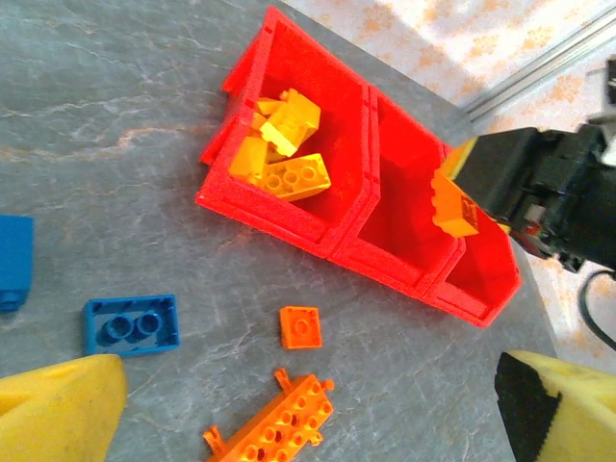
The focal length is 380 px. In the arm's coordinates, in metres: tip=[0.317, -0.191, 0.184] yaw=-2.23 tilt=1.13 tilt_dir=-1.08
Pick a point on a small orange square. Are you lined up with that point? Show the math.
Small orange square: at (300, 328)
Where the gripper would land if it went straight down: (114, 413)
Offset right in the picture ~ 0.123 m
Offset up in the picture ~ 0.066 m
Picture right, in the arm's axes = (cos(yaw), sin(yaw)) = (cos(-2.23), sin(-2.23)) = (-0.612, -0.790)
Picture up, in the arm's axes = (-sin(yaw), cos(yaw)) = (0.790, -0.612)
Move = offset right * picture right + offset up * picture up = 0.123 * (-0.612, -0.790) + 0.066 * (0.790, -0.612) = (-0.023, -0.138) m
Target = tip + move = (0.317, -0.191) + (-0.023, -0.138) = (0.294, -0.329) m
Distance to move = sqrt((-0.023)**2 + (-0.138)**2) = 0.140 m
Lined up (within 0.02 m)? 0.140 >= 0.02, so no
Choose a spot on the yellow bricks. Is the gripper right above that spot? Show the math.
Yellow bricks: at (285, 144)
Where the gripper would land if it went straight down: (114, 413)
Offset right in the picture ~ 0.066 m
Offset up in the picture ~ 0.189 m
Picture right, in the arm's axes = (cos(yaw), sin(yaw)) = (cos(-2.23), sin(-2.23)) = (-0.612, -0.790)
Picture up, in the arm's axes = (-sin(yaw), cos(yaw)) = (0.790, -0.612)
Move = offset right * picture right + offset up * picture up = 0.066 * (-0.612, -0.790) + 0.189 * (0.790, -0.612) = (0.109, -0.168) m
Target = tip + move = (0.317, -0.191) + (0.109, -0.168) = (0.426, -0.359) m
Distance to move = sqrt(0.109**2 + (-0.168)**2) = 0.200 m
Lined up (within 0.02 m)? 0.200 >= 0.02, so no
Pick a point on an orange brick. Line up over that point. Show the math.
Orange brick: at (452, 208)
Where the gripper would land if it went straight down: (114, 413)
Offset right in the picture ~ 0.172 m
Offset up in the picture ~ 0.137 m
Picture right, in the arm's axes = (cos(yaw), sin(yaw)) = (cos(-2.23), sin(-2.23)) = (-0.612, -0.790)
Picture up, in the arm's axes = (-sin(yaw), cos(yaw)) = (0.790, -0.612)
Move = offset right * picture right + offset up * picture up = 0.172 * (-0.612, -0.790) + 0.137 * (0.790, -0.612) = (0.003, -0.220) m
Target = tip + move = (0.317, -0.191) + (0.003, -0.220) = (0.320, -0.411) m
Distance to move = sqrt(0.003**2 + (-0.220)**2) = 0.220 m
Lined up before moving (within 0.02 m)? 0.220 >= 0.02, so no
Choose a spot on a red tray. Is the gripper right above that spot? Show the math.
Red tray: at (289, 217)
Where the gripper would land if it went straight down: (114, 413)
Offset right in the picture ~ 0.085 m
Offset up in the picture ~ 0.139 m
Picture right, in the arm's axes = (cos(yaw), sin(yaw)) = (cos(-2.23), sin(-2.23)) = (-0.612, -0.790)
Picture up, in the arm's axes = (-sin(yaw), cos(yaw)) = (0.790, -0.612)
Move = offset right * picture right + offset up * picture up = 0.085 * (-0.612, -0.790) + 0.139 * (0.790, -0.612) = (0.058, -0.152) m
Target = tip + move = (0.317, -0.191) + (0.058, -0.152) = (0.375, -0.343) m
Distance to move = sqrt(0.058**2 + (-0.152)**2) = 0.163 m
Lined up (within 0.02 m)? 0.163 >= 0.02, so no
